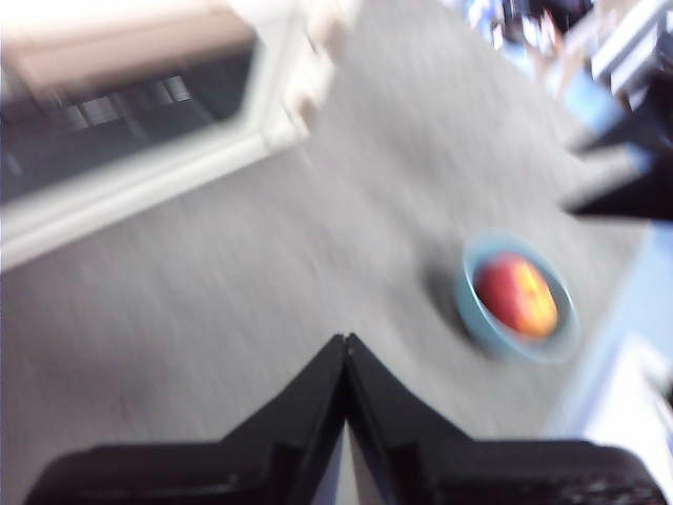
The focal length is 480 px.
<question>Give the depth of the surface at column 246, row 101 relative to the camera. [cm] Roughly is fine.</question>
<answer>41 centimeters, roughly.</answer>
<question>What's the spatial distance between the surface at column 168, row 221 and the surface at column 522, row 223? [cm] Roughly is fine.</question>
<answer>Best guess: 43 centimeters.</answer>
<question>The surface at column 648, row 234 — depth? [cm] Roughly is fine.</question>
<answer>I'd say 70 centimeters.</answer>
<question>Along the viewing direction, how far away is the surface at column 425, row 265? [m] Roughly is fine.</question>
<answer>Looks like 0.51 meters.</answer>
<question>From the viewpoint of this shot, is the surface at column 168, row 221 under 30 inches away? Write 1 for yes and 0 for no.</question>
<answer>1</answer>
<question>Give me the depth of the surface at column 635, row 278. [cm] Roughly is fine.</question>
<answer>Depth: 63 centimeters.</answer>
